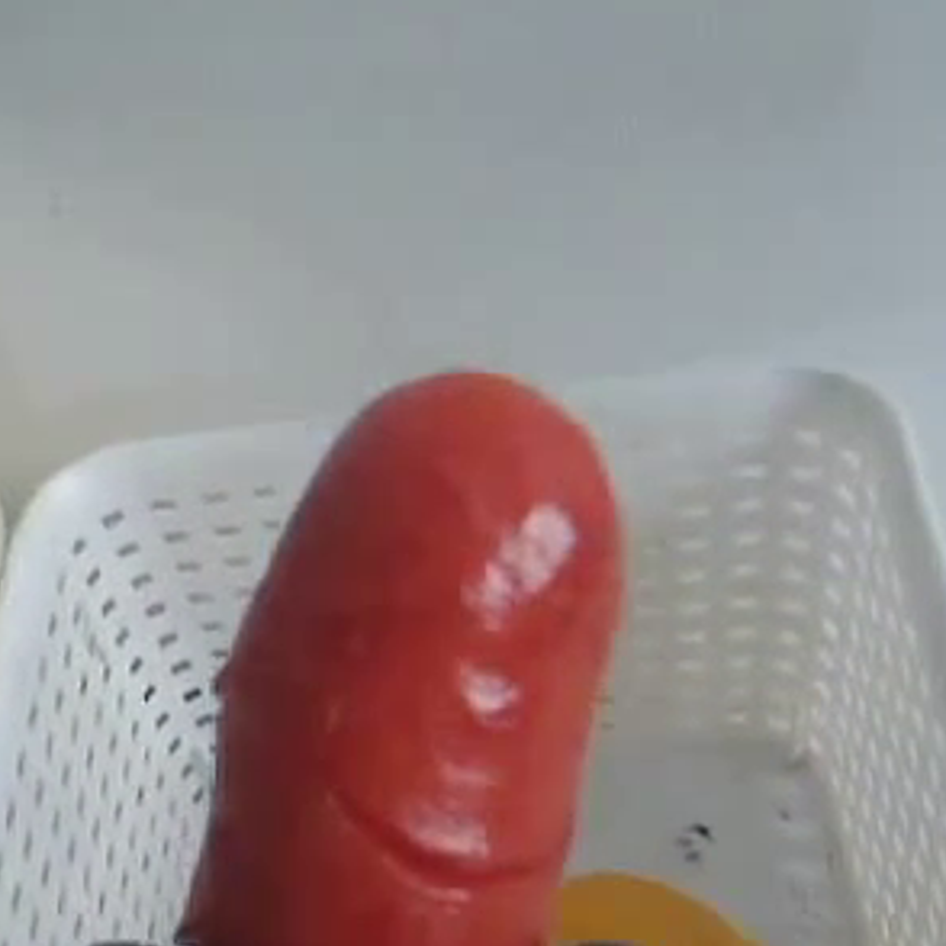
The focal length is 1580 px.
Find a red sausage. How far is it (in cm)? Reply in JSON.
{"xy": [407, 783], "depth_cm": 10.0}
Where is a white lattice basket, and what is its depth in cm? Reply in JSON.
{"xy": [873, 748], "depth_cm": 26.4}
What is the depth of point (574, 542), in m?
0.105
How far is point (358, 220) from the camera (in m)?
0.258
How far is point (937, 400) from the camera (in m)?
0.266
